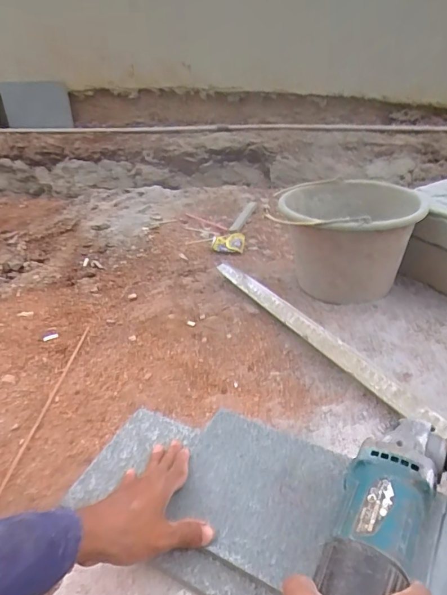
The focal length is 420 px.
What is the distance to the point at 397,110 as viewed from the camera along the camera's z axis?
208.8 cm

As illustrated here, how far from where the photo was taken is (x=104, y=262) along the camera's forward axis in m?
1.25

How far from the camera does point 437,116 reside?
207.6cm

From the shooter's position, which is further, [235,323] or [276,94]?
[276,94]

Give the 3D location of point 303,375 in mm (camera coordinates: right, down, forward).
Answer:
(136, 134, 719)

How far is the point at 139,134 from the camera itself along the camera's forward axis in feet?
8.70

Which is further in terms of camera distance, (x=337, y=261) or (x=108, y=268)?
(x=108, y=268)

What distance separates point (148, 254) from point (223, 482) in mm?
903

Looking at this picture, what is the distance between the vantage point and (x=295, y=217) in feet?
2.67

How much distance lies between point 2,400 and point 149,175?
75.65 inches

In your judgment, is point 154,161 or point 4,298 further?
point 154,161

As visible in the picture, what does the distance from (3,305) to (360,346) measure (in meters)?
0.87

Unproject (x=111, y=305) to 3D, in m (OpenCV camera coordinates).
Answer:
(-0.276, 0.020, 1.040)

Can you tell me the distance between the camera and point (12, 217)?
1870 millimetres

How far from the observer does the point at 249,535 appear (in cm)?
40.7

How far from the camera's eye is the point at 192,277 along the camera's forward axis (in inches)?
42.35

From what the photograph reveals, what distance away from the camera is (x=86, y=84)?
8.001ft

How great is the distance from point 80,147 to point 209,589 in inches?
102.22

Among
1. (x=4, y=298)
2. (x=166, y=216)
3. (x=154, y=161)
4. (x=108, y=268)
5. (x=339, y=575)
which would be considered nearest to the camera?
(x=339, y=575)

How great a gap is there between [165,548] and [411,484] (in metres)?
0.22

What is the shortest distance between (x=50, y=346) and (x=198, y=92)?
1.87 metres

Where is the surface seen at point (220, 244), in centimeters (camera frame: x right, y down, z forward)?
(-0.7, -15.0, 120.5)

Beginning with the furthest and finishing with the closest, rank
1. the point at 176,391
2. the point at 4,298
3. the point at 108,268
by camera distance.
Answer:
the point at 108,268, the point at 4,298, the point at 176,391
